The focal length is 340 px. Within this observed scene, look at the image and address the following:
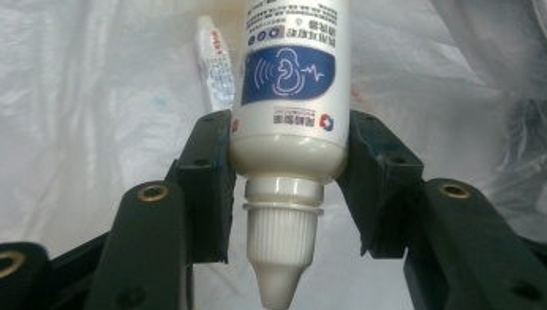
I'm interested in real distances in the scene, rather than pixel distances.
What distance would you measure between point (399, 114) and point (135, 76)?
200mm

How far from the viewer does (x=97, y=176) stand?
196 millimetres

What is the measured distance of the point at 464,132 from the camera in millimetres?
277

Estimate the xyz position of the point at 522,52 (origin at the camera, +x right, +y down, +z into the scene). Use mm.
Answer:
(149, -61, 208)

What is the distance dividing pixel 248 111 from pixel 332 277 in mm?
136

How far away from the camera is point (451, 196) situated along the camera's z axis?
70 millimetres

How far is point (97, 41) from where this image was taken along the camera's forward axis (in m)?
0.247

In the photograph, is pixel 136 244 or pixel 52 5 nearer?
pixel 136 244

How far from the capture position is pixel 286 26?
8.8 centimetres

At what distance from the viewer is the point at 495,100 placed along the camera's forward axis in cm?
30.8

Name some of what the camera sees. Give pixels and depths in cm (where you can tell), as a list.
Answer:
- bottle (291, 90): 8.6 cm
- tube (214, 70): 24.4 cm
- clear plastic bag (51, 130)

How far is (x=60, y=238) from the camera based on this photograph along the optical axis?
0.174m

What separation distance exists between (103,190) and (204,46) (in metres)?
0.123

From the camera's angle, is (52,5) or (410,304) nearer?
(410,304)

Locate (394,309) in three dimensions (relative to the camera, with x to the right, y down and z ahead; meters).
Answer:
(0.068, 0.086, 0.191)

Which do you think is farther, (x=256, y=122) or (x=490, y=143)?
(x=490, y=143)

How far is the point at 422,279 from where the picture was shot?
7.0 cm

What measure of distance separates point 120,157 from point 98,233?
47 millimetres
